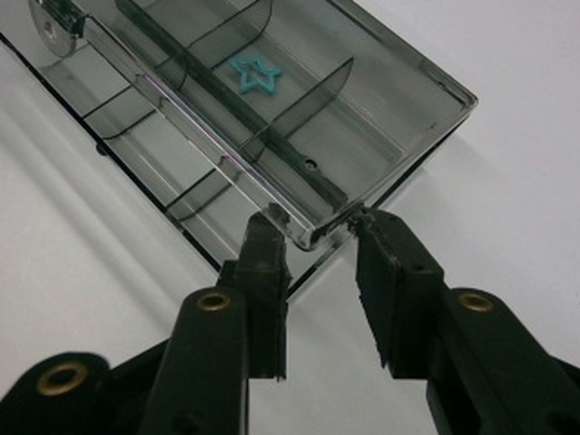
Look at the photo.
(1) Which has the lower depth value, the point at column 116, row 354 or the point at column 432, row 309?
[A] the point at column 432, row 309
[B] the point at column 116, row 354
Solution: A
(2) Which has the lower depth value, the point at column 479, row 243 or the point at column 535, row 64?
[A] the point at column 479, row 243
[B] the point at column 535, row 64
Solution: A
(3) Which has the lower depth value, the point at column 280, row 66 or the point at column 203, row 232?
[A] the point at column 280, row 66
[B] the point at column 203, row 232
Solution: B
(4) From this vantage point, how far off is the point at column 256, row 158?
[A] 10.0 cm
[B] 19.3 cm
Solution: B
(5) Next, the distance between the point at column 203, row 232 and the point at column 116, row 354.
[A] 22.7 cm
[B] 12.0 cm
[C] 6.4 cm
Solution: C
